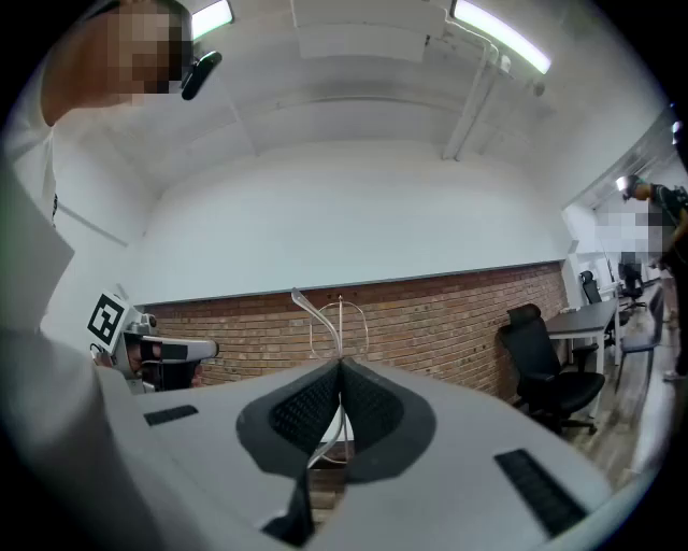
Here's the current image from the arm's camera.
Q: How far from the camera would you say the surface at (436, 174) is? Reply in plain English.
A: The surface at (436, 174) has a depth from the camera of 141 cm.
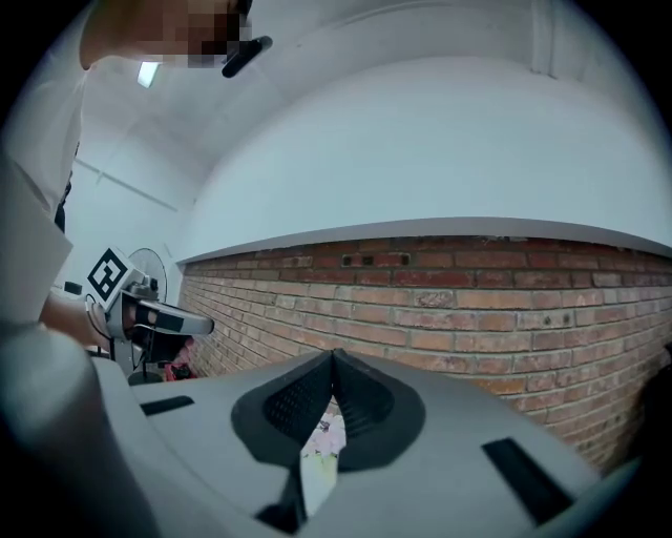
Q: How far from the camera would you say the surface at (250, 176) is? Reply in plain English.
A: The surface at (250, 176) has a depth from the camera of 85 cm.
